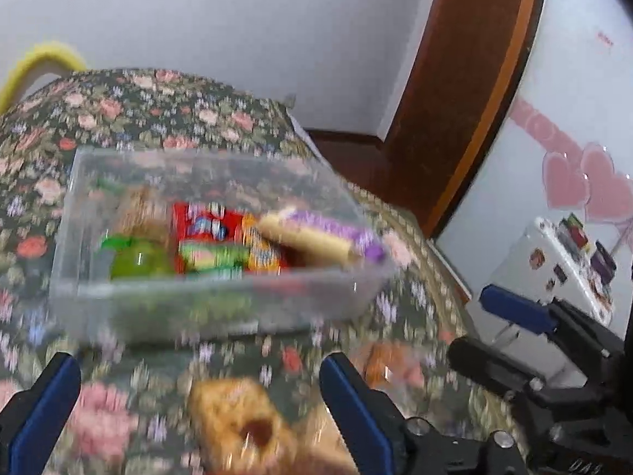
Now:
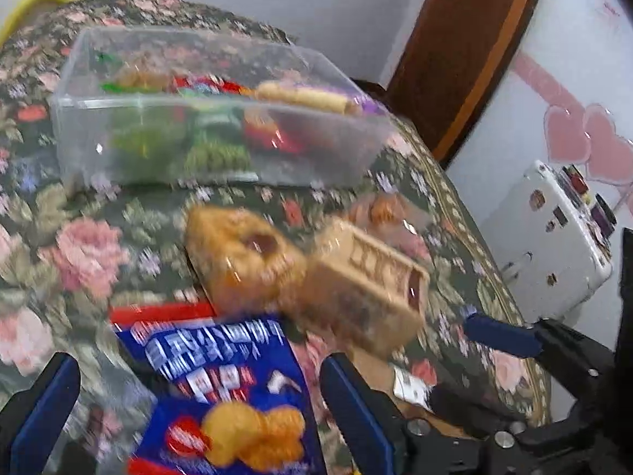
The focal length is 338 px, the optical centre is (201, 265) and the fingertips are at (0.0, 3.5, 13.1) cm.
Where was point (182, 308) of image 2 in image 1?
out of view
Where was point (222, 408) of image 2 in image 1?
out of view
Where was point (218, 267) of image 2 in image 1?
[218, 460]
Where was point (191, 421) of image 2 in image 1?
out of view
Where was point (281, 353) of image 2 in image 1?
out of view
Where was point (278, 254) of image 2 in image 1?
[273, 444]
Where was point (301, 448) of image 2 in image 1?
out of view
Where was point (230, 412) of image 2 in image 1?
out of view
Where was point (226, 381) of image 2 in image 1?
out of view
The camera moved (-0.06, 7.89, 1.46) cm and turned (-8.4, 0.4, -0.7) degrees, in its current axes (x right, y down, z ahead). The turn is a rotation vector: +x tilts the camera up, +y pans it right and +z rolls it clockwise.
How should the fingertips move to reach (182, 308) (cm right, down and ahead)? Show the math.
In image 1: out of view, so can't triangulate
Depth by eye ≈ 15.9 cm
Right of the camera = (x − centre x) × depth ÷ focal length = (182 − 201) × 15.9 ÷ 338 = -0.9 cm
Down from the camera = (y − centre y) × depth ÷ focal length = (308 − 265) × 15.9 ÷ 338 = 2.0 cm
From the fingertips = (right, down, depth) − fingertips = (-0.9, 2.0, 15.9) − (0.0, 3.5, 13.1) = (-0.9, -1.5, 2.8) cm
Would closing now pinch that exact spot? no
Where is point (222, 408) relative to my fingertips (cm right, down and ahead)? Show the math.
In image 1: out of view, so can't triangulate
Depth by eye ≈ 11.3 cm
Right of the camera ≈ 0.8 cm
Down from the camera ≈ 5.1 cm
From the fingertips = (right, down, depth) − fingertips = (0.8, 5.1, 11.3) − (0.0, 3.5, 13.1) = (0.8, 1.6, -1.8) cm
Would closing now pinch that exact spot? maybe
